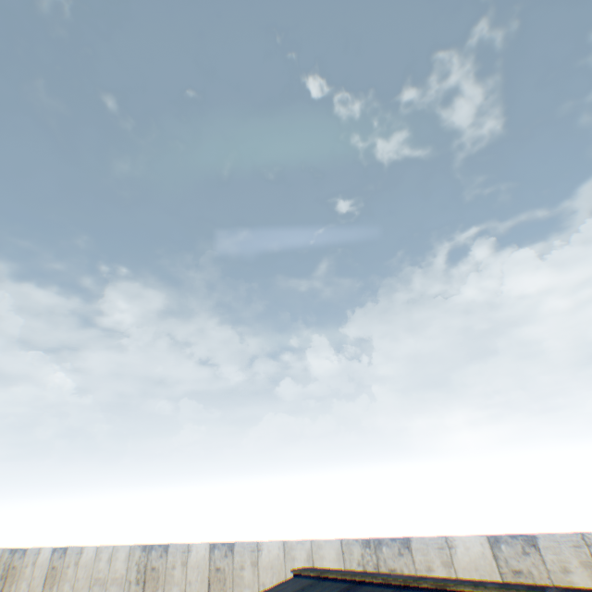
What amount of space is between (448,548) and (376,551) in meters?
2.38

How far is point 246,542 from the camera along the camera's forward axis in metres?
12.4

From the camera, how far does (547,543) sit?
880cm

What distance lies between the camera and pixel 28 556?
17.2m

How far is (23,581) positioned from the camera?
653 inches

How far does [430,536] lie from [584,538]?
4.19 m

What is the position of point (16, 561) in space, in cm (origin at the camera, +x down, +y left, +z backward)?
(1567, 1648, -1744)

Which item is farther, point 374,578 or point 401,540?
point 401,540

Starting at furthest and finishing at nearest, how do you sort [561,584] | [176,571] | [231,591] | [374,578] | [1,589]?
[1,589] > [176,571] > [231,591] > [561,584] > [374,578]

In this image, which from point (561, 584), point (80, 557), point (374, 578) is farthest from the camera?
point (80, 557)

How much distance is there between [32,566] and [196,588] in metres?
11.9

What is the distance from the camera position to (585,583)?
8.18m

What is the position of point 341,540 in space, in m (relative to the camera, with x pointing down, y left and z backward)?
(9.10, -1.70, -11.01)

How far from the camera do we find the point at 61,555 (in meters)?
16.2

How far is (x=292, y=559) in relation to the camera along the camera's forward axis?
450 inches

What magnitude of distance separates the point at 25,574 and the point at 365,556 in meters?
19.9

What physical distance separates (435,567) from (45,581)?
794 inches

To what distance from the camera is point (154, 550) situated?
14008mm

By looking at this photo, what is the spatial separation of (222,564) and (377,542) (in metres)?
6.79

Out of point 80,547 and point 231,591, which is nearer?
point 231,591

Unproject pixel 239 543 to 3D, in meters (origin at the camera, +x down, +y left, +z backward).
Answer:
(10.47, 2.41, -12.52)

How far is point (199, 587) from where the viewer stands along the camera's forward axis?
12.4 meters

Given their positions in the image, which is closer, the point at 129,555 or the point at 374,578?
the point at 374,578
